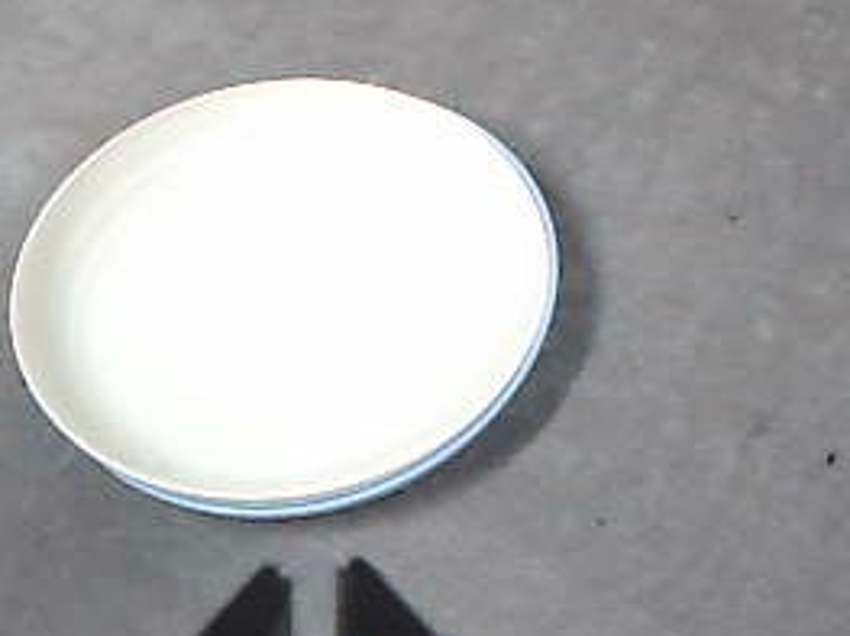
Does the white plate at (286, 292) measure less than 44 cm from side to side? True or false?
true
